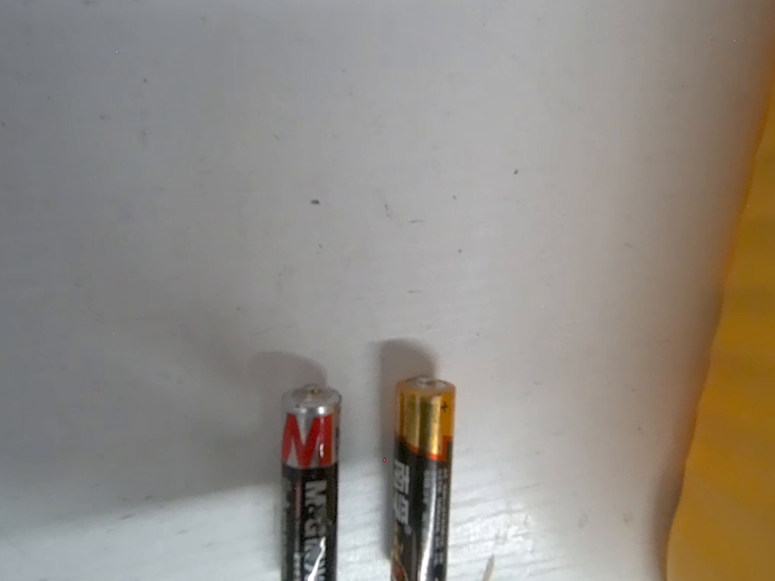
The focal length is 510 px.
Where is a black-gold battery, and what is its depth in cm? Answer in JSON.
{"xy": [422, 488], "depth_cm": 11.6}
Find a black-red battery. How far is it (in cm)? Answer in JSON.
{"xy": [309, 498], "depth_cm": 11.2}
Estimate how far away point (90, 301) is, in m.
0.11
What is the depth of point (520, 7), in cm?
11.2
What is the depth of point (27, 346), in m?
0.11
